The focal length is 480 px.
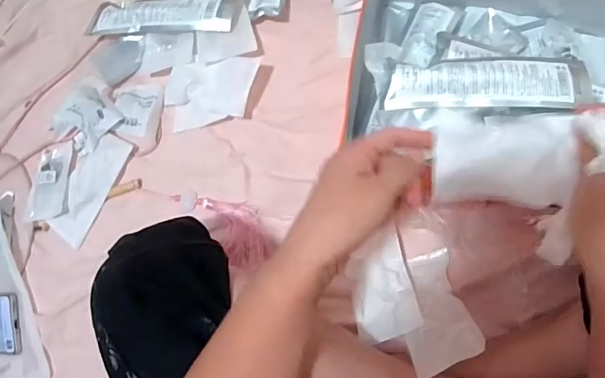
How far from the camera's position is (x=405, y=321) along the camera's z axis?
1.434ft

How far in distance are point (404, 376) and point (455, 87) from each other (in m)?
0.268

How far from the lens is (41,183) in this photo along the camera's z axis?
54.6 cm

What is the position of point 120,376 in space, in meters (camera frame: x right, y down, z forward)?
(-0.155, 0.144, 0.352)

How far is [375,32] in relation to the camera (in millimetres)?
526

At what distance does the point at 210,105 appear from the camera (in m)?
0.536

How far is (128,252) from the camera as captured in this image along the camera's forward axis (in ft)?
1.226

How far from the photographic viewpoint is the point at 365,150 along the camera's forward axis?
0.313 meters

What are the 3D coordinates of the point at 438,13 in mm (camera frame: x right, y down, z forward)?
(138, -194, 485)

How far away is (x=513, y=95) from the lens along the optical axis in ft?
1.367

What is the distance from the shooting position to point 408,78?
1.432 ft

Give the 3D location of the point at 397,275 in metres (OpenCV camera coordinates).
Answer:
(0.091, 0.084, 0.455)

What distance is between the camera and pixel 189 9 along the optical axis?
0.550m
